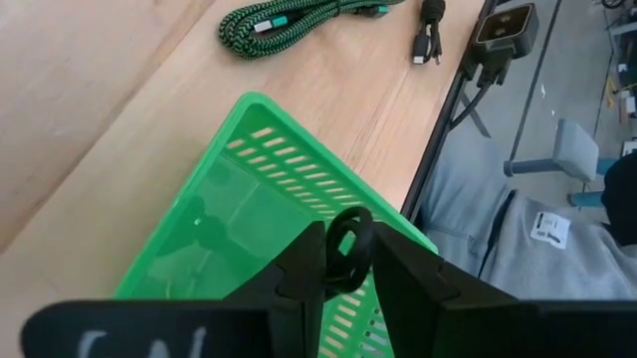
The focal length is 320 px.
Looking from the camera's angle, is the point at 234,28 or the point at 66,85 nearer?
the point at 66,85

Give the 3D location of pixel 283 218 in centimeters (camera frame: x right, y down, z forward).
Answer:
(-2.4, 2.3, 20.4)

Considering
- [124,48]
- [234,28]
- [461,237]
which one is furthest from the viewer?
[461,237]

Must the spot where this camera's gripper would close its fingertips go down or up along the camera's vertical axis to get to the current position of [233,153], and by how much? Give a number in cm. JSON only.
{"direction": "up", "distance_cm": 3.4}

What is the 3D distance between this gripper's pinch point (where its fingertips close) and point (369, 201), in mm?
66

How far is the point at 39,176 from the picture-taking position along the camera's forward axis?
13.1 centimetres

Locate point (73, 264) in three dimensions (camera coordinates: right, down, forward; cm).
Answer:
(-10.8, 3.6, 13.9)

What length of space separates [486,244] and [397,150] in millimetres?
551

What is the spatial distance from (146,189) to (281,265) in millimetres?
113

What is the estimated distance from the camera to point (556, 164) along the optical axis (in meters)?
0.72

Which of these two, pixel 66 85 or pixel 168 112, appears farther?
pixel 168 112

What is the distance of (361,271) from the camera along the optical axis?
9.8 centimetres

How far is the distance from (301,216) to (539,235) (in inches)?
26.90

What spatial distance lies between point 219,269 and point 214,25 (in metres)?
0.13

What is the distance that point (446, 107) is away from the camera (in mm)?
322

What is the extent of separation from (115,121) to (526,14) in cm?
36.1

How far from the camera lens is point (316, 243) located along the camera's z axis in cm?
8.7

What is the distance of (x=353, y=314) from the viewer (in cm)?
20.1

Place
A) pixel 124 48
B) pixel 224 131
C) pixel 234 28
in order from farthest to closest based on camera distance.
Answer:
pixel 234 28
pixel 124 48
pixel 224 131

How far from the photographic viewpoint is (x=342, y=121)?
0.774 feet

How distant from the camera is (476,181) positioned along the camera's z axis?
732 mm

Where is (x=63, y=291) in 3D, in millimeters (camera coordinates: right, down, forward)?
(-111, 47, 137)

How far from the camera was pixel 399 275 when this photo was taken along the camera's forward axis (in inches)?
3.10

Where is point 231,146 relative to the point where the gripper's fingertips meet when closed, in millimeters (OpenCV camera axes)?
(-57, -37, 58)

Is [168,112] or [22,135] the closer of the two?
[22,135]

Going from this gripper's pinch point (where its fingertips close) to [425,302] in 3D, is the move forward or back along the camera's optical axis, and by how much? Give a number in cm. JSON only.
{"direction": "back", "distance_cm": 4.5}

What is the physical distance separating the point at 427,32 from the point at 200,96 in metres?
0.22
